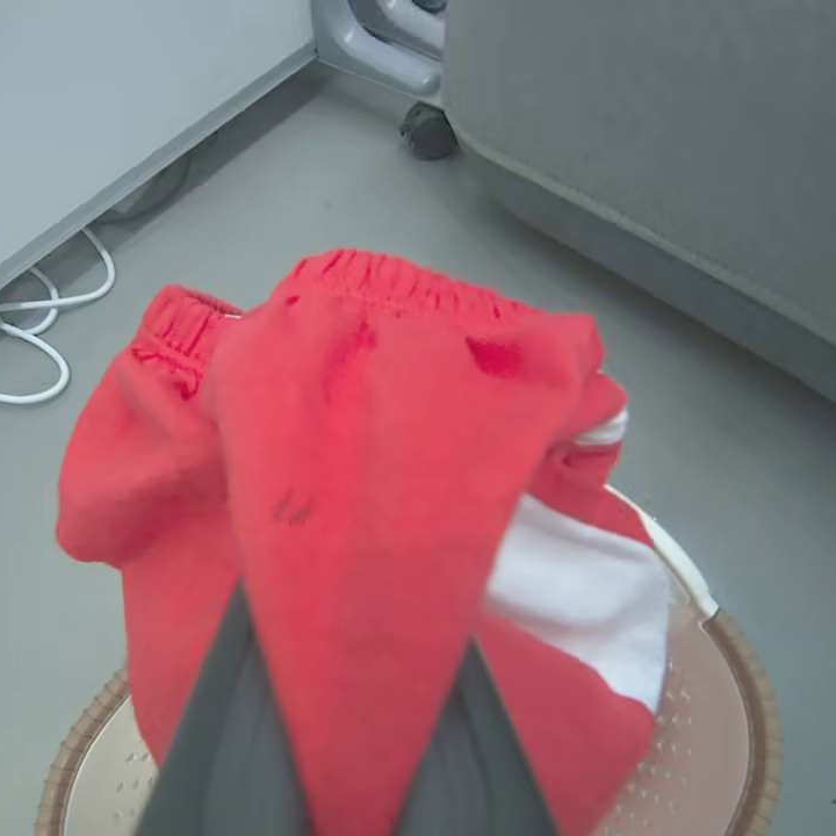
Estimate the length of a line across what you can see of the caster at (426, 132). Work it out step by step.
Actual size ≈ 6.0 cm
Endpoints: (414, 105), (438, 159)
Size in pixels = sqrt((438 - 414)^2 + (159 - 105)^2) = 59 px
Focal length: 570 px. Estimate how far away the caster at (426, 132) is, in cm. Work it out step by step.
Distance from the camera = focal length * actual size / size in pixels = 570 * 6.0 / 59 = 58.0 cm
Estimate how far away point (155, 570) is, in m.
0.11
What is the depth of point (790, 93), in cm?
27.1
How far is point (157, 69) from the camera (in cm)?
50.4
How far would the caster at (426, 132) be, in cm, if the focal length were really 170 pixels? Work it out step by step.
Distance from the camera = focal length * actual size / size in pixels = 170 * 6.0 / 59 = 17.3 cm
